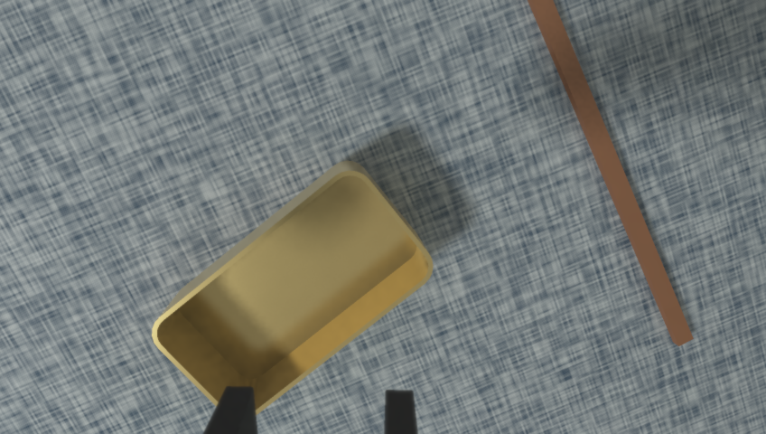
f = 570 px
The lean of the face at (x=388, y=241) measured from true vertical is 90°.
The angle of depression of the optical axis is 77°.
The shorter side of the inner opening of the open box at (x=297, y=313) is 6 cm.
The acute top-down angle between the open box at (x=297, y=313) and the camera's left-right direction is 38°.
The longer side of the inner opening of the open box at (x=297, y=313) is 11 cm.
